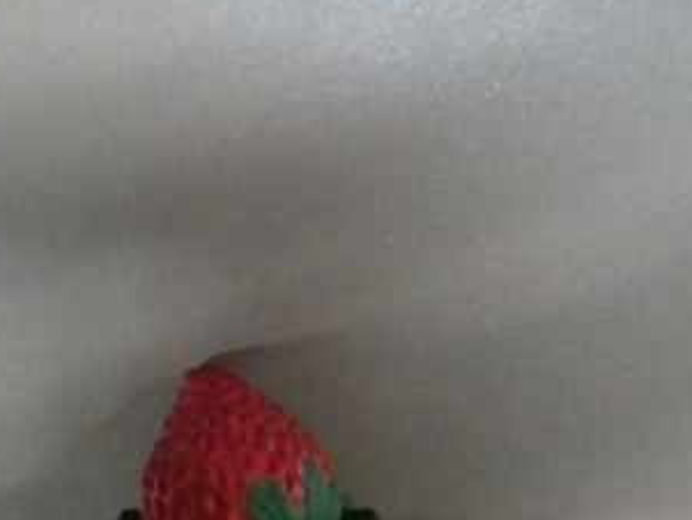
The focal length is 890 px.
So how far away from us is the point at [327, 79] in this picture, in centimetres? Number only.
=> 14.4
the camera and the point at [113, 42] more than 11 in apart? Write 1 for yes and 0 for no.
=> 0
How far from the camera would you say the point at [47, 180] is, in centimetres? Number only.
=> 14.5
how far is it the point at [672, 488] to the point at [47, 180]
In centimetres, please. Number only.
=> 12.2
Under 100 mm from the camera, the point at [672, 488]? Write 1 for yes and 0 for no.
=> 0
